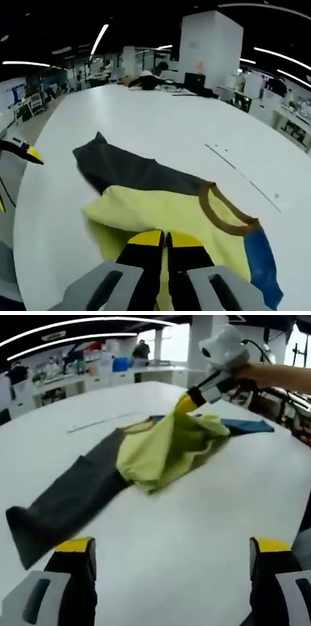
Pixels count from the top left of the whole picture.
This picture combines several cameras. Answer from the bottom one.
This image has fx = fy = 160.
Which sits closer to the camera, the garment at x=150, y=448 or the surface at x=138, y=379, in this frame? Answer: The garment at x=150, y=448.
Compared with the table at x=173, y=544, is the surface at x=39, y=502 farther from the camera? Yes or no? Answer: Yes.
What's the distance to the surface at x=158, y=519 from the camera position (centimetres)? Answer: 21.5 cm.
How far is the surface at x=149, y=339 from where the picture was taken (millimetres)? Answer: 4634 mm.
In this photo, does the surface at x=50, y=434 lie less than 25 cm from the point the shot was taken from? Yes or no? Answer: No.
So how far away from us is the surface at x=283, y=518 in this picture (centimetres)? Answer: 19.8 cm.
